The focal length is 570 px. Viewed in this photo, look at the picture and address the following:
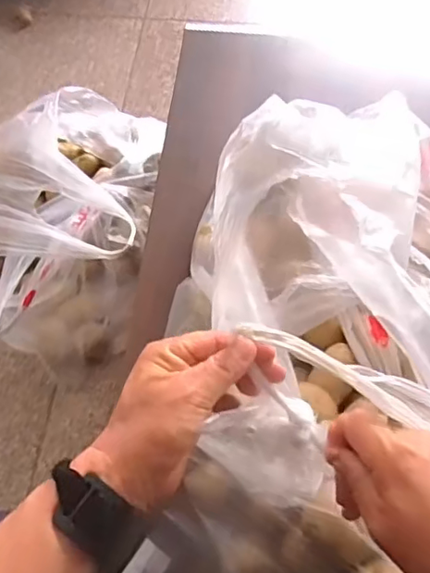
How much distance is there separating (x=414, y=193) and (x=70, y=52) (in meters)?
1.094

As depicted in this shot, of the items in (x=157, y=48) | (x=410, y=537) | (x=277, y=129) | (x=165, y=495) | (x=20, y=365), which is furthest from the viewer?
(x=157, y=48)

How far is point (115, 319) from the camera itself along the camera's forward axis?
956 mm

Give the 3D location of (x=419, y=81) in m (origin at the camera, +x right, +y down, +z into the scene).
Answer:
(0.338, -0.338, 0.916)

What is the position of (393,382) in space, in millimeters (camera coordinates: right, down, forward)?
(126, 67, 416)

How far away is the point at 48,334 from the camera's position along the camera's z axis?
3.087ft

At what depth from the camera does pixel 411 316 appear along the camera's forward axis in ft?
1.585

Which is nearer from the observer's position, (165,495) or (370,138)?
(165,495)

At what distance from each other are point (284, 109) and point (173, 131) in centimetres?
19.9

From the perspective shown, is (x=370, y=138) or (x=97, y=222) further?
(x=97, y=222)

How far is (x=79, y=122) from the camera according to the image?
1082 mm

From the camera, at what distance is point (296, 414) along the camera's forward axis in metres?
0.433

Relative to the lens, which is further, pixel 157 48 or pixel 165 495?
pixel 157 48

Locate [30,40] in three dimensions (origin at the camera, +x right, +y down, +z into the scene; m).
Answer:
(-0.454, -0.606, 1.337)

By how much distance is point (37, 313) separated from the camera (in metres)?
0.934

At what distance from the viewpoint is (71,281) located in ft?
2.990

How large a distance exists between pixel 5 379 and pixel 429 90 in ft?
2.780

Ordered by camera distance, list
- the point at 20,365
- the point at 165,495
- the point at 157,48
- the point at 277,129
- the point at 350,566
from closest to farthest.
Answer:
the point at 165,495, the point at 350,566, the point at 277,129, the point at 20,365, the point at 157,48

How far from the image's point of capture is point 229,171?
2.278ft

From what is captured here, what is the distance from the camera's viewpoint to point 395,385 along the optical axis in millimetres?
418

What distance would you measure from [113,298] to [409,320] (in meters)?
0.580

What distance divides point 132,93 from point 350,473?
3.535 feet

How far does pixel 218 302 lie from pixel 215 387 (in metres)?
0.187
